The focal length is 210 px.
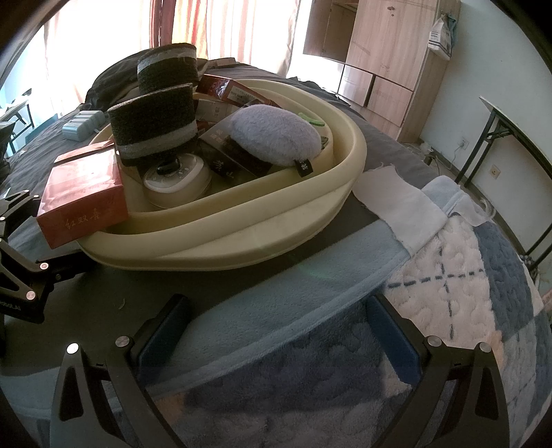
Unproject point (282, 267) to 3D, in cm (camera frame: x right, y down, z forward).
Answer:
(0.4, 1.6, 12.5)

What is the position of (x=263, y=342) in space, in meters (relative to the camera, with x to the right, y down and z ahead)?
(-0.005, 0.047, 0.091)

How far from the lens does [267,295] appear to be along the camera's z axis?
108 mm

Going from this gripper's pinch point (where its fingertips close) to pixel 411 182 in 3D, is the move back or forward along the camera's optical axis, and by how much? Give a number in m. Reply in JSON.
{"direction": "forward", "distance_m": 0.053}

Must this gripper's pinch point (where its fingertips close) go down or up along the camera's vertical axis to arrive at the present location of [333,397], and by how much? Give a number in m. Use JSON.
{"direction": "down", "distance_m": 0.039}

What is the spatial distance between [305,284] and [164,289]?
0.265 ft

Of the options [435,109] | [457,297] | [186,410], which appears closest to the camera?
[186,410]

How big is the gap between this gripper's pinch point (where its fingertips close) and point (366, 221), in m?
0.09

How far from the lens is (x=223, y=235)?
0.09 meters

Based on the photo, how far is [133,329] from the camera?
0.10 m

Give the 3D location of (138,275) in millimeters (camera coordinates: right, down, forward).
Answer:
(-86, 23, 116)

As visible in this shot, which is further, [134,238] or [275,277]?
[275,277]

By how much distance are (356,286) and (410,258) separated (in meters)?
0.05

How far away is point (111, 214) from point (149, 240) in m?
0.03

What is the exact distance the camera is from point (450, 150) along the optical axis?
1.36m

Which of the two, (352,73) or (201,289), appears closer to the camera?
(201,289)

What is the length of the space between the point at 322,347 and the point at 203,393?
0.205 ft

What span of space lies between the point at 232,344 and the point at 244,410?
34 mm

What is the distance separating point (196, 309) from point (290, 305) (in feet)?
0.17

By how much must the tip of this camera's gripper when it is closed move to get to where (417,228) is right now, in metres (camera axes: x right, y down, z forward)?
(0.108, -0.045, 0.011)

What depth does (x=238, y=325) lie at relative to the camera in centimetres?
9.6

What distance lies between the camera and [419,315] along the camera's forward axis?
0.335 feet

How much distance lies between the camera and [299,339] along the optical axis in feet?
0.32

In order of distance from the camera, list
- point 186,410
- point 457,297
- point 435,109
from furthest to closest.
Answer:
point 435,109, point 457,297, point 186,410

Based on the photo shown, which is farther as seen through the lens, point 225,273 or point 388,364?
point 225,273

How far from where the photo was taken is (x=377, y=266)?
0.396 feet

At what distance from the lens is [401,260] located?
0.12 m
